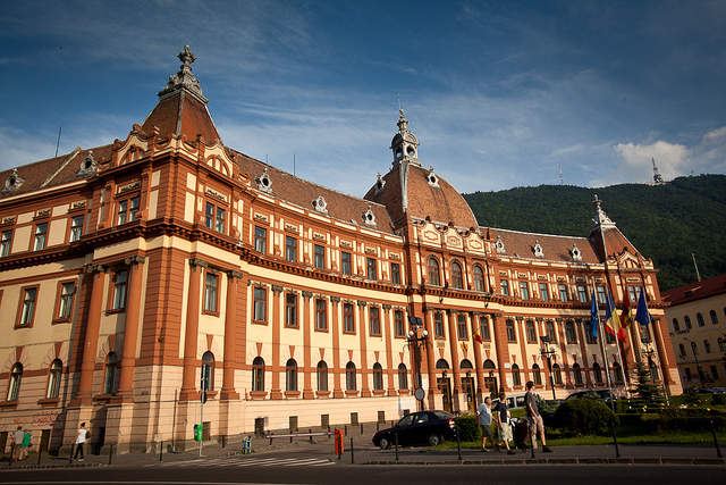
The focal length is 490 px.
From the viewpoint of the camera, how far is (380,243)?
46.2 meters

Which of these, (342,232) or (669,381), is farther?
(669,381)

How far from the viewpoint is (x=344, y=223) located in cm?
4369

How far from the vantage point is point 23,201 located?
118 ft

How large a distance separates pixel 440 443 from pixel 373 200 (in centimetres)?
3743

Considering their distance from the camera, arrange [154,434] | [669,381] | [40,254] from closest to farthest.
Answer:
[154,434] → [40,254] → [669,381]

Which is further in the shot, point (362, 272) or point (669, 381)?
point (669, 381)

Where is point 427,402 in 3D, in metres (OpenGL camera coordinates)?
(5.72, -14.26, -44.09)

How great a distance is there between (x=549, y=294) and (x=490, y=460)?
4602 cm

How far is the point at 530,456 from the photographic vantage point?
55.0ft

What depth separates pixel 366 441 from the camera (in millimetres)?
28344

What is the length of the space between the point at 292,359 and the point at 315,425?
16.8 ft

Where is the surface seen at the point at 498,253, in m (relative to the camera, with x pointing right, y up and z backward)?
(15.64, -1.31, -57.03)

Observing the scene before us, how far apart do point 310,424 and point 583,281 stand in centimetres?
4107

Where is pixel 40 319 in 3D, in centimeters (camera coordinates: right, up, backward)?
(-2109, -504, -3231)

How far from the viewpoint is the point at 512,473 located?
1370 centimetres

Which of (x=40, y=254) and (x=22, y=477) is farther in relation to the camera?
(x=40, y=254)

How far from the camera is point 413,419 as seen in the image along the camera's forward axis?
24266 millimetres

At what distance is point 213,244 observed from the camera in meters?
31.3

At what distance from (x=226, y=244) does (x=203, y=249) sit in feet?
5.92

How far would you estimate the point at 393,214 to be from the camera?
52625 millimetres

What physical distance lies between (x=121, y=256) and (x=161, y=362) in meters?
7.28

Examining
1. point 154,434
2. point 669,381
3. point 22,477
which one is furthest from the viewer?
point 669,381
